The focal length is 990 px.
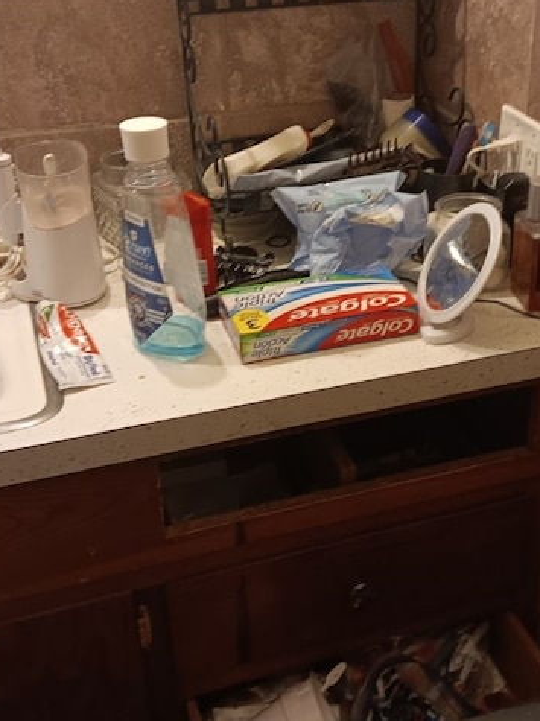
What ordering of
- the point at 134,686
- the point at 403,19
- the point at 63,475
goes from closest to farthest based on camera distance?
the point at 63,475 < the point at 134,686 < the point at 403,19

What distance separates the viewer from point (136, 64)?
1289 mm

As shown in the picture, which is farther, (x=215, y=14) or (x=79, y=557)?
(x=215, y=14)

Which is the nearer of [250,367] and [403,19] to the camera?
[250,367]

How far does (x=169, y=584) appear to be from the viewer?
43.2 inches

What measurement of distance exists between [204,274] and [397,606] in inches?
18.4

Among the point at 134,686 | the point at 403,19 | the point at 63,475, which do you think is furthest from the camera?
the point at 403,19

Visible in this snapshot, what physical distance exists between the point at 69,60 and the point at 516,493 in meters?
0.78

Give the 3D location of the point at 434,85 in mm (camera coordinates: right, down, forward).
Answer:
(231, -386, 1367)

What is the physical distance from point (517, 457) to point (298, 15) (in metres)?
0.65

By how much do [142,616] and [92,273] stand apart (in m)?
0.40

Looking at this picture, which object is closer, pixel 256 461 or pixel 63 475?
pixel 63 475

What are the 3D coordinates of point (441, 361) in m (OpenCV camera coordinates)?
(0.18, 0.00, 1.03)

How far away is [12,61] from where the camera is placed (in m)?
1.25

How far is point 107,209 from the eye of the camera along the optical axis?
51.5 inches

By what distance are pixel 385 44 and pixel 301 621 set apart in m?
0.78

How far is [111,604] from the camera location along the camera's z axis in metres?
1.09

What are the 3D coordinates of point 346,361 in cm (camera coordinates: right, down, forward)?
(8, 0, 105)

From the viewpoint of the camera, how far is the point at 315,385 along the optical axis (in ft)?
3.31

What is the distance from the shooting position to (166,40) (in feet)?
4.22

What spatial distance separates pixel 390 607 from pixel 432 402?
30cm

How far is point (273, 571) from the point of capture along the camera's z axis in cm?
113

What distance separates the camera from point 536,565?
1.25 m
